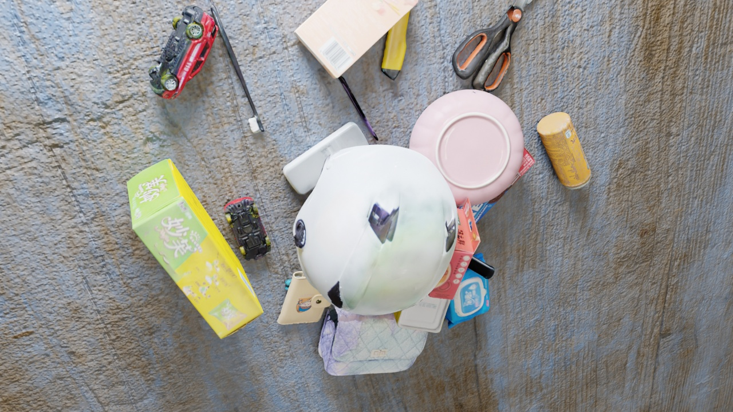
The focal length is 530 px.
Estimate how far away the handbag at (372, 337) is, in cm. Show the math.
Edges: (319, 336), (424, 348)
Physical size ≈ 19.3 cm
Apparent size = √((424 − 319)² + (348 − 336)²) = 106 px
Distance = focal length × physical size ÷ apparent size = 530 × 19.3 ÷ 106 = 96.5 cm
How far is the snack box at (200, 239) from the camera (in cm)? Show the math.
Edges: (137, 173), (242, 327)
Physical size ≈ 25.4 cm
Apparent size = √((242 − 137)² + (327 − 173)²) = 186 px
Distance = focal length × physical size ÷ apparent size = 530 × 25.4 ÷ 186 = 72.4 cm
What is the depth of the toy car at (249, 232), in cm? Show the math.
Edges: (235, 199), (259, 257)
Physical size ≈ 9.6 cm
Apparent size = √((259 − 235)² + (257 − 199)²) = 63 px
Distance = focal length × physical size ÷ apparent size = 530 × 9.6 ÷ 63 = 80.8 cm
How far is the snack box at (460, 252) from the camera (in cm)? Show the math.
Edges: (468, 199), (436, 297)
Physical size ≈ 16.5 cm
Apparent size = √((468 − 436)² + (297 − 199)²) = 103 px
Distance = focal length × physical size ÷ apparent size = 530 × 16.5 ÷ 103 = 84.9 cm
